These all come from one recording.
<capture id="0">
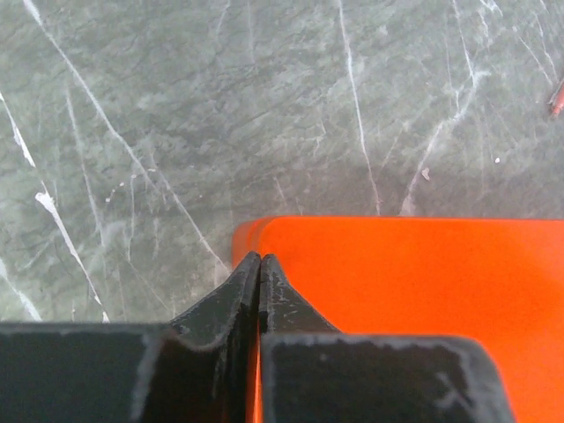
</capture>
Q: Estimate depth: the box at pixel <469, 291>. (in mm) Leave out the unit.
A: 235
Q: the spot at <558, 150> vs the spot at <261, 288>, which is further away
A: spot at <558, 150>
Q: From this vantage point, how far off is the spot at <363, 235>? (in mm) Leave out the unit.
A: 214
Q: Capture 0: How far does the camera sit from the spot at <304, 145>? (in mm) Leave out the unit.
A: 282
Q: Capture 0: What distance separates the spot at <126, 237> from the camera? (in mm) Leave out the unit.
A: 241
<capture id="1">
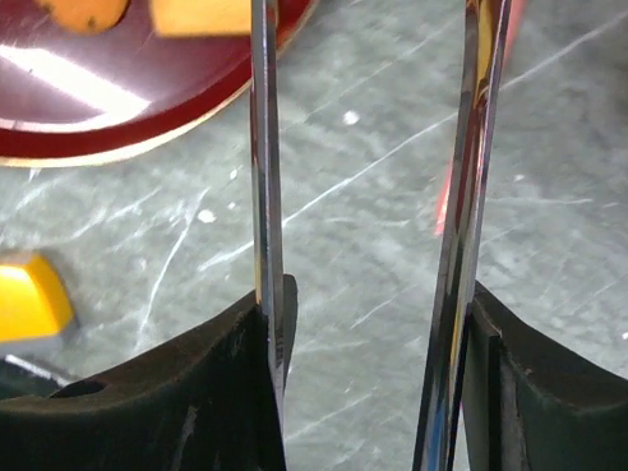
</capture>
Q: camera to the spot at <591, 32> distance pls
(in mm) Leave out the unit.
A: 260
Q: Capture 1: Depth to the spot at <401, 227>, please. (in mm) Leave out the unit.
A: 309
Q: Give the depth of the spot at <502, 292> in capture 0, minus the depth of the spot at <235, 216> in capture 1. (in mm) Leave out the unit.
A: -68
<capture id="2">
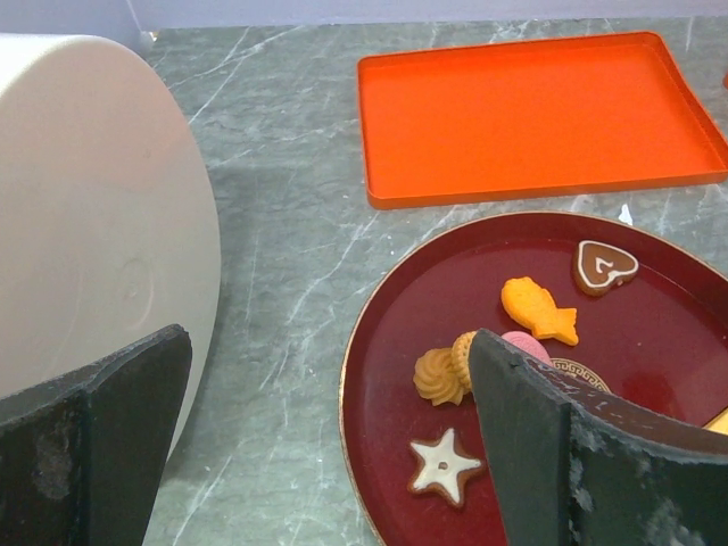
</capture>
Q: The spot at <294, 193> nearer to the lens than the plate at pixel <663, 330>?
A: No.
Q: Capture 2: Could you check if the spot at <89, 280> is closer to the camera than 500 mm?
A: Yes.
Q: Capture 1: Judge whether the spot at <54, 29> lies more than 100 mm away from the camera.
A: Yes.
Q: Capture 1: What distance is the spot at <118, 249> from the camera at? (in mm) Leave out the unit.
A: 323
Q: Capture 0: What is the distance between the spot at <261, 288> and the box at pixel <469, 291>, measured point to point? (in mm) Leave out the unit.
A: 178
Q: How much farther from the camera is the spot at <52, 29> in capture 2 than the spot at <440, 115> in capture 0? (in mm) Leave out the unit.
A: 136
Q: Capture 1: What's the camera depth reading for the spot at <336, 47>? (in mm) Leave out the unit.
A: 272
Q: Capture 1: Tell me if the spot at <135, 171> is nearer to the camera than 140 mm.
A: No.
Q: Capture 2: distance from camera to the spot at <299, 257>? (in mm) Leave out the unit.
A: 416
